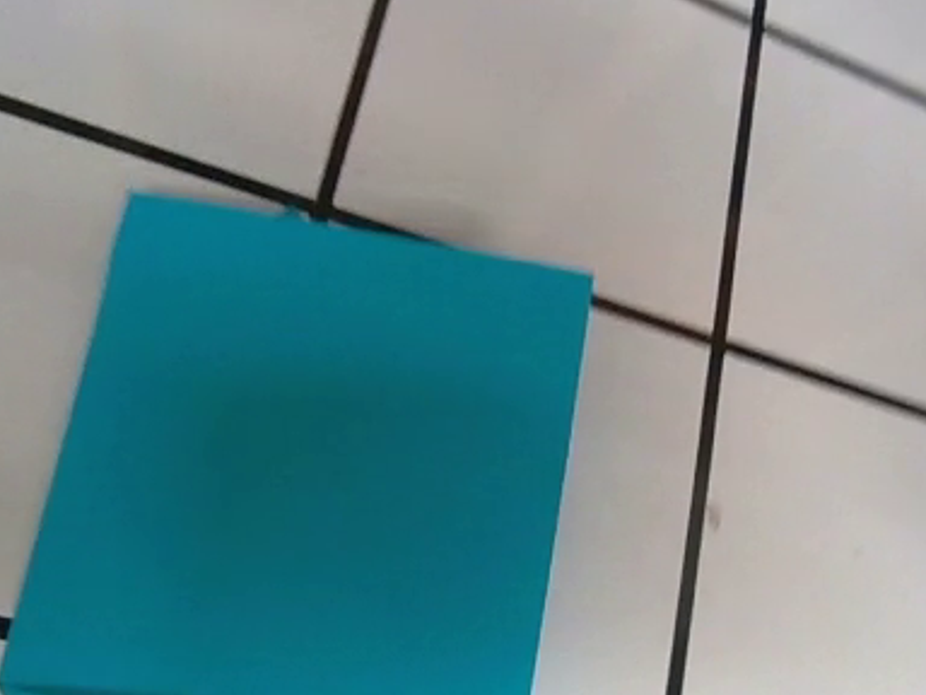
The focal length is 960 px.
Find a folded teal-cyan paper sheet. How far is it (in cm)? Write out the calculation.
Position in the image: (312, 672)
Endpoints: (25, 583), (530, 676)
Span in pixels = √((530 − 25)² + (676 − 583)²) = 513 px
True span ≈ 9.4 cm
Depth = focal length × true span ÷ span in pixels = 960 × 9.4 ÷ 513 = 17.6 cm
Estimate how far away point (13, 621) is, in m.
0.169
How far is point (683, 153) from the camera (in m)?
0.246
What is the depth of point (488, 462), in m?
0.189
